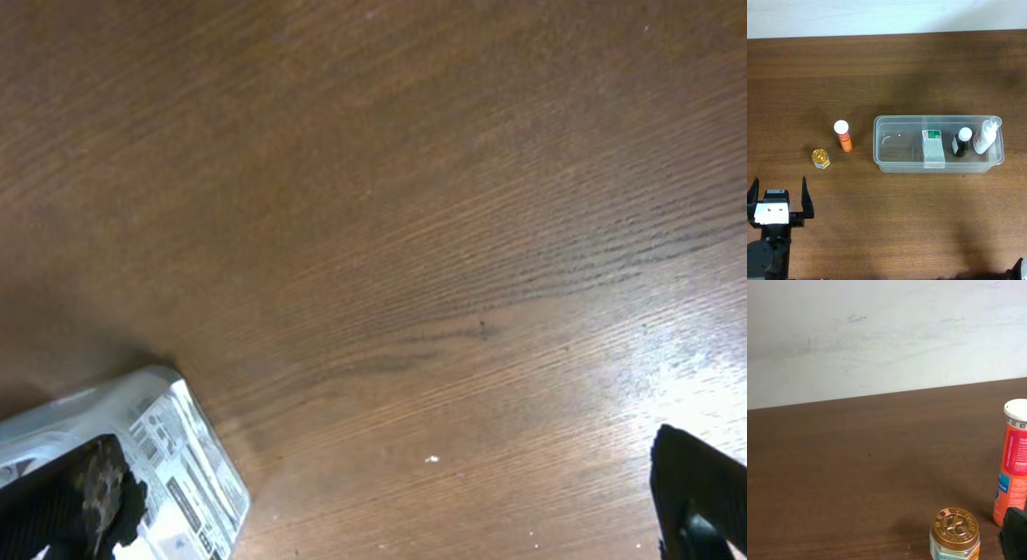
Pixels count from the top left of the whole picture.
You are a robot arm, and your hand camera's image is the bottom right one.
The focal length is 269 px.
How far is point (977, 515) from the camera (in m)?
0.298
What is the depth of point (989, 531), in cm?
27.8
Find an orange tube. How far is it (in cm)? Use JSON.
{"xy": [1021, 465], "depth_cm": 23.3}
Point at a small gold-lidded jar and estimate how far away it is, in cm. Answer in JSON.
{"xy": [954, 543], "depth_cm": 21.5}
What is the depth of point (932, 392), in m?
0.606
